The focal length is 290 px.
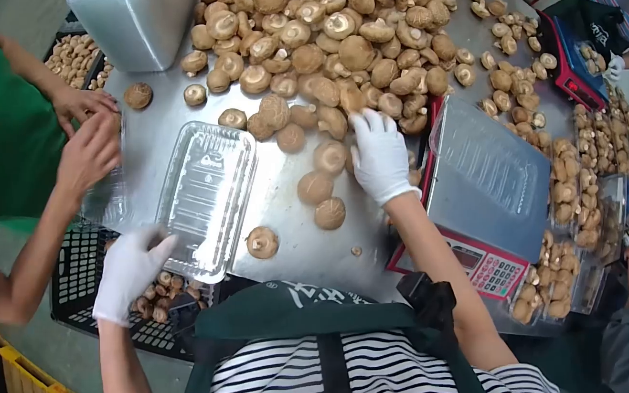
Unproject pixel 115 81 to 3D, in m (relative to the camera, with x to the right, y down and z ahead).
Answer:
(-0.375, -0.225, 0.430)

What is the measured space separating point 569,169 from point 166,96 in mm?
880

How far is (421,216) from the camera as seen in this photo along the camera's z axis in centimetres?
36.2

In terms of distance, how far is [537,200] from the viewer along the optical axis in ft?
1.408

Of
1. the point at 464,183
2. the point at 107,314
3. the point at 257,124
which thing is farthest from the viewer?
the point at 257,124

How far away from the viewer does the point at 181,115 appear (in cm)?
47.1

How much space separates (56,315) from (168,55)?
0.768 metres

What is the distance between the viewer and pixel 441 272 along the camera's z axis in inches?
12.77

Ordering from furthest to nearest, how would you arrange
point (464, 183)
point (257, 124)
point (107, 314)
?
point (257, 124) > point (464, 183) > point (107, 314)

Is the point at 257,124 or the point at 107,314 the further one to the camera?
the point at 257,124

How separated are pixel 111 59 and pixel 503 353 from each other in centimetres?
73.5

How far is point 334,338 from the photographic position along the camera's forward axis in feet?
0.762

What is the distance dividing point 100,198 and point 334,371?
1.599ft

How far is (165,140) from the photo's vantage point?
0.461 metres

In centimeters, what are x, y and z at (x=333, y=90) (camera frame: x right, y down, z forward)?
(3.0, -16.5, 43.5)

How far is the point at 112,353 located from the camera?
0.239m

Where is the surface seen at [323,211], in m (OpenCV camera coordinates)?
(0.013, 0.023, 0.458)

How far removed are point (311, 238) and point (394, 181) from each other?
17.5 centimetres

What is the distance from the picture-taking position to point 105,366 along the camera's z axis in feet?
0.777

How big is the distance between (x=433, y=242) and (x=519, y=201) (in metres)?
0.233

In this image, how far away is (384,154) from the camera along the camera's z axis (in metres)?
0.385

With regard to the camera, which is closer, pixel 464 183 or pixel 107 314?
pixel 107 314

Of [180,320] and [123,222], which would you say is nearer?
[180,320]
